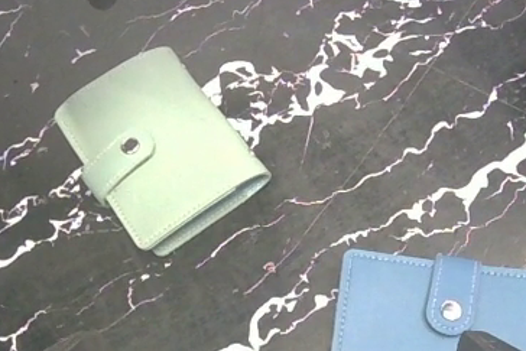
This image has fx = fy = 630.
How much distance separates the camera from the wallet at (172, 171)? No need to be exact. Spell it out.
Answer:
thirty-three centimetres
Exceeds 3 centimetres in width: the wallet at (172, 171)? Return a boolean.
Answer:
true
